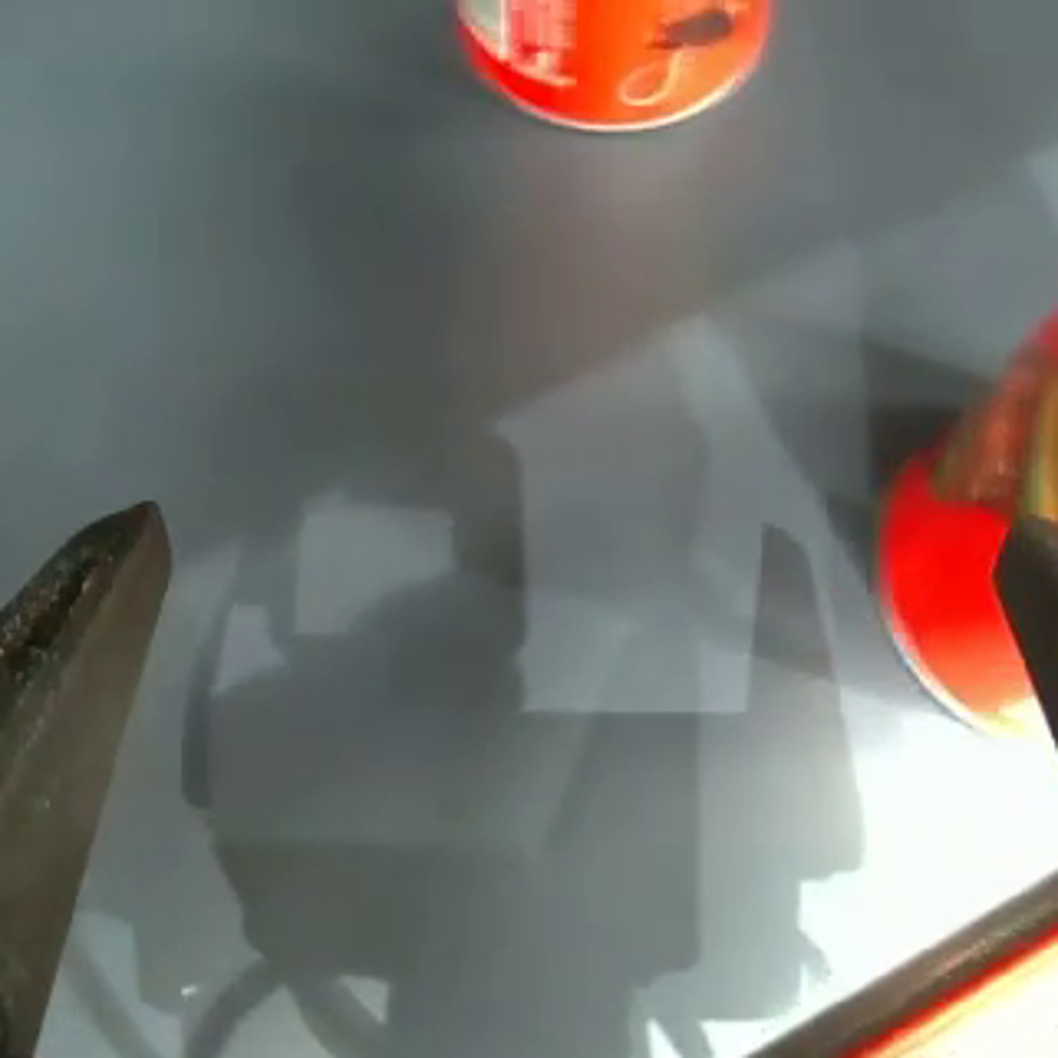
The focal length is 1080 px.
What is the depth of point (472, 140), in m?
0.222
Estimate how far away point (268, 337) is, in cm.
21.0
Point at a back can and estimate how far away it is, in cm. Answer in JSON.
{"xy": [614, 54], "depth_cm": 20.1}
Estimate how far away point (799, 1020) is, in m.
0.176
